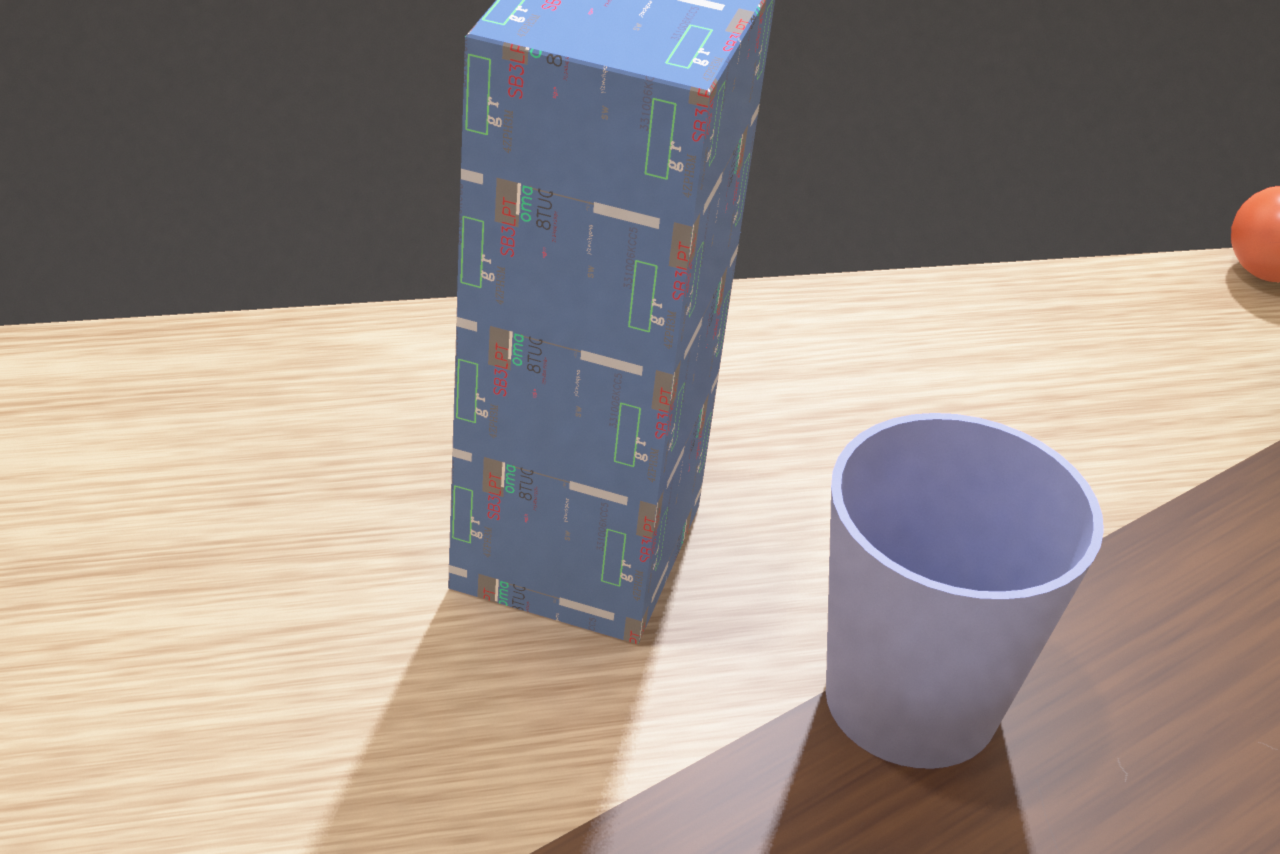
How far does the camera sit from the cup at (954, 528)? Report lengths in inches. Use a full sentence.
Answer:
The cup at (954, 528) appears at a camera distance of 23.9 inches.
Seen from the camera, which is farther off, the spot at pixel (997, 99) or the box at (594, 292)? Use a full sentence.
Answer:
Of the pair the spot at pixel (997, 99) and the box at (594, 292), the one farther out is the spot at pixel (997, 99).
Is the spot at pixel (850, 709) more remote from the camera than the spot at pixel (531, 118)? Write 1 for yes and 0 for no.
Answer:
1
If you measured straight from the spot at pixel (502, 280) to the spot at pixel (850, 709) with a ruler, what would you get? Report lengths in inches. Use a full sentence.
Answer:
Going straight from the spot at pixel (502, 280) to the spot at pixel (850, 709) covers 7.0 inches.
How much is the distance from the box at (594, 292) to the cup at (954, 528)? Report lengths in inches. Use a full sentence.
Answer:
The segment joining the box at (594, 292) and the cup at (954, 528) has a length of 6.1 inches.
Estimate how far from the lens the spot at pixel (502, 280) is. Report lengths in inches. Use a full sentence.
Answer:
The spot at pixel (502, 280) has a depth from the camera of 21.5 inches.
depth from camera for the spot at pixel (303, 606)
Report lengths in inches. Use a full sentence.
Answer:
The distance between the camera and the spot at pixel (303, 606) comes out to 24.6 inches.
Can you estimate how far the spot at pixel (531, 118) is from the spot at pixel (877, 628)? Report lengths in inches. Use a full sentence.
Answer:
The direct distance between the spot at pixel (877, 628) and the spot at pixel (531, 118) works out to 7.2 inches.
